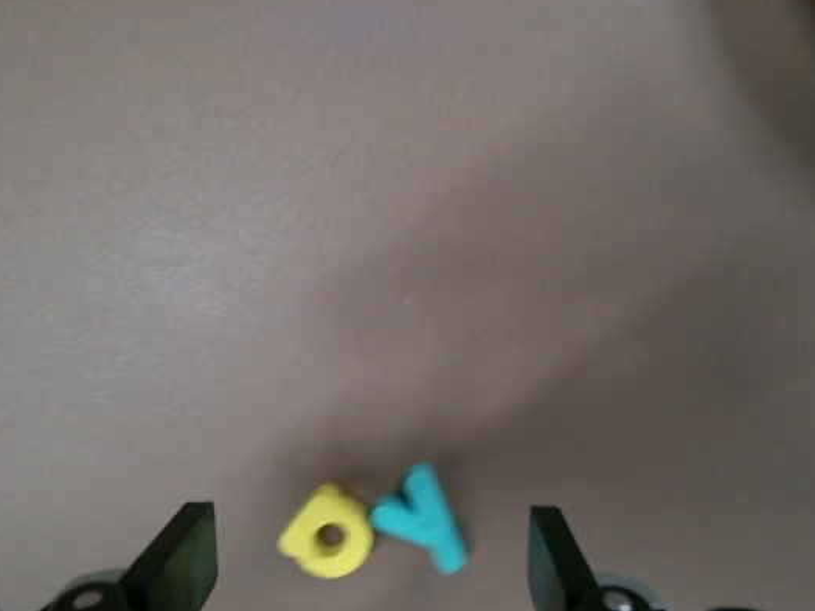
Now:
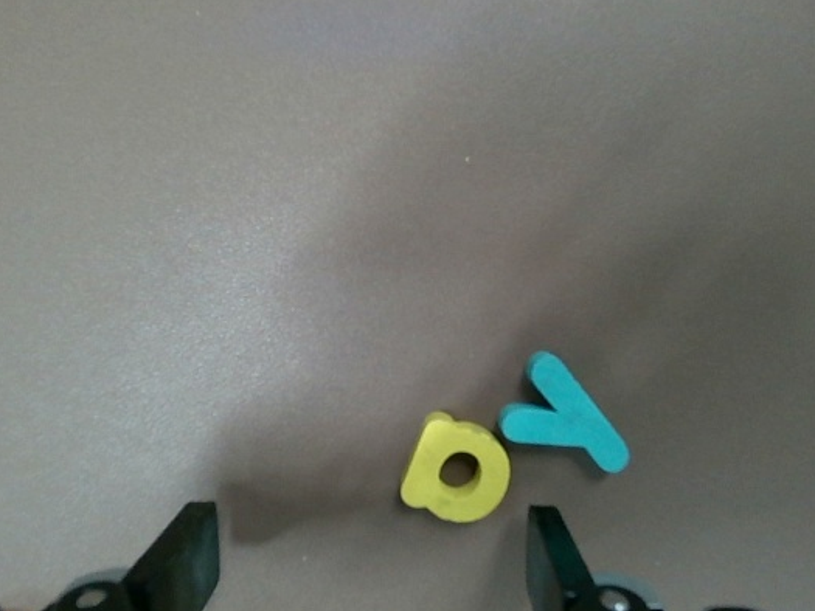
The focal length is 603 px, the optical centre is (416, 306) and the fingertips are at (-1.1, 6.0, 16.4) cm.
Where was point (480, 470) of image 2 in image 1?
[345, 542]
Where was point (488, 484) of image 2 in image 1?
[347, 554]
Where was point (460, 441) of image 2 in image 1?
[338, 514]
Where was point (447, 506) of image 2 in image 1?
[310, 562]
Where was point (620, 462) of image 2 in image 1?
[454, 566]
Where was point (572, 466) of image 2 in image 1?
[419, 558]
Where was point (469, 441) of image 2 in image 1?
[345, 517]
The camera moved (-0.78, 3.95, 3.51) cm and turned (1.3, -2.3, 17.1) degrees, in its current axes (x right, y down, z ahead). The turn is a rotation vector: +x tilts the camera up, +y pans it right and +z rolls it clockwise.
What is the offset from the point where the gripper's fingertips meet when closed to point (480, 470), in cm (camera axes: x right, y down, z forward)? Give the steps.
Match in image 1: (345, 542)
Lens distortion: small
Without the rotation = (345, 542) rotated by (-1.3, 2.3, -17.1) degrees = (444, 564)
Disparity in y = 564 - 470 = 94 px
Pixels from centre = 564 - 306 = 258 px
Depth = (focal length * move down - pixels from centre * move ahead) / disparity = (603 * 3.95 - 258 * 3.51) / 94 = (2381.85 - 905.58) / 94 = 1476.27 / 94 = 15.7 cm
Right of the camera = (x - centre x) * depth / focal length = (480 - 416) * 15.7 / 603 = 1.7 cm
Down from the camera = (y - centre y) * depth / focal length = (470 - 306) * 15.7 / 603 = 4.3 cm
Offset = (right, down, depth) - fingertips = (1.7, 4.3, 15.7) - (-1.1, 6.0, 16.4) = (2.8, -1.7, -0.7) cm
Would closing now pinch that exact spot? maybe
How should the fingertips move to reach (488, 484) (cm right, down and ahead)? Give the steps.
Match in image 1: (347, 554)
Lens distortion: small
Without the rotation = (347, 554) rotated by (-1.3, 2.3, -17.1) degrees = (449, 575)
Disparity in y = 575 - 484 = 91 px
Pixels from centre = 575 - 306 = 269 px
Depth = (focal length * move down - pixels from centre * move ahead) / disparity = (603 * 3.95 - 269 * 3.51) / 91 = (2381.85 - 944.19) / 91 = 1437.66 / 91 = 15.8 cm
Right of the camera = (x - centre x) * depth / focal length = (488 - 416) * 15.8 / 603 = 1.9 cm
Down from the camera = (y - centre y) * depth / focal length = (484 - 306) * 15.8 / 603 = 4.7 cm
Offset = (right, down, depth) - fingertips = (1.9, 4.7, 15.8) - (-1.1, 6.0, 16.4) = (3.0, -1.3, -0.6) cm
Would closing now pinch that exact spot? maybe
